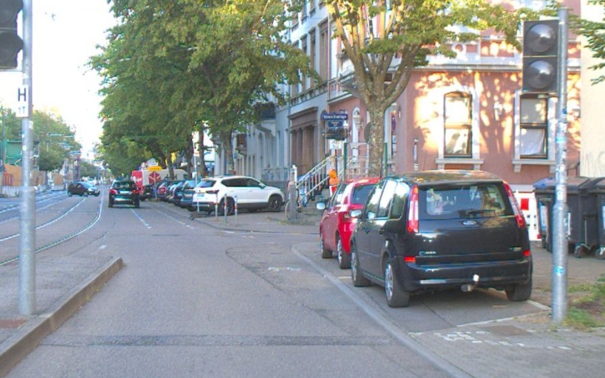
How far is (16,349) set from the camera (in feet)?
29.1

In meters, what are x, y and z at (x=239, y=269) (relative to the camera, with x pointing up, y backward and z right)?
(-1.33, -18.94, -1.10)

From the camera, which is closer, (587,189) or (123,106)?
(587,189)

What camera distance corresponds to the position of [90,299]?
13667mm

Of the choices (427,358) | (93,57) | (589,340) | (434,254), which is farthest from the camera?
(93,57)

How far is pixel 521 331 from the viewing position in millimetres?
11095

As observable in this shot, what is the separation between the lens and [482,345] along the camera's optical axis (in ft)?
33.3

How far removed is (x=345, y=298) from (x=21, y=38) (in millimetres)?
5812

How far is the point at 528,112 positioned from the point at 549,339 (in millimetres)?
25927

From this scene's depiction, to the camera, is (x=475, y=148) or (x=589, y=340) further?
(x=475, y=148)

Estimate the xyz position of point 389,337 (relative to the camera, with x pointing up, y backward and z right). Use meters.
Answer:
(-1.43, -11.04, 0.88)

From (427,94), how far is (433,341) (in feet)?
82.1

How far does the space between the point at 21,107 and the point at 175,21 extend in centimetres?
3560

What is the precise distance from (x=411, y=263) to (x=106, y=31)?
49.9 m

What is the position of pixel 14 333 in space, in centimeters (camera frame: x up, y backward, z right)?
(-122, -957, -255)

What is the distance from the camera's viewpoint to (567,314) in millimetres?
11661

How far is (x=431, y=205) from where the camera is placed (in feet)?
43.7

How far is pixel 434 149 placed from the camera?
35.1 m

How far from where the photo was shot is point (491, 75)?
35.3 meters

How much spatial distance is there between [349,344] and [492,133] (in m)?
25.8

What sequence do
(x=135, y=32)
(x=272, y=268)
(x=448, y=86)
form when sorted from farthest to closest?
(x=135, y=32), (x=448, y=86), (x=272, y=268)

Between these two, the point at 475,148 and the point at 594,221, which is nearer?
the point at 594,221

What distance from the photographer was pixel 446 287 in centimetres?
1323
